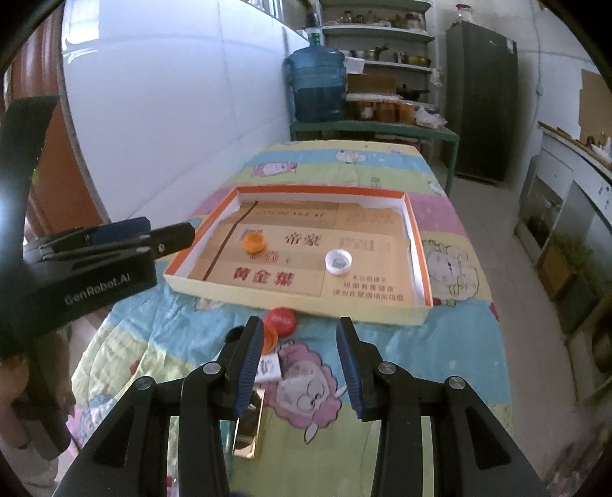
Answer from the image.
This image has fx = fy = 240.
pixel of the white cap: (339, 261)
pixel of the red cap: (282, 320)
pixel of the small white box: (269, 367)
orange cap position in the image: (255, 243)
